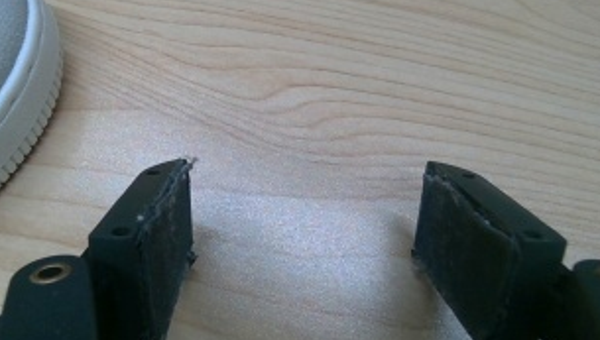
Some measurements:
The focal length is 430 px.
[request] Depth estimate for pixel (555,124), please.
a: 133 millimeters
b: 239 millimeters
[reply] a
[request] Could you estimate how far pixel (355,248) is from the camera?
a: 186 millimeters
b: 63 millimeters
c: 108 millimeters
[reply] c
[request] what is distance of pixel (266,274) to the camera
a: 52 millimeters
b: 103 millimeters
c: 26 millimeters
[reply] b
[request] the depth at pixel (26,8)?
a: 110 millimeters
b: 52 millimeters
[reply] a
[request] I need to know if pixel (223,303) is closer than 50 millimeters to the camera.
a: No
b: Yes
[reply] a
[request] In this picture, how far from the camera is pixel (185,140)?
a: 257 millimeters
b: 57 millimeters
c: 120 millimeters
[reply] c
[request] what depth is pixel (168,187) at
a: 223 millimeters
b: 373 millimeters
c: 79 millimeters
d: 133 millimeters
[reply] c
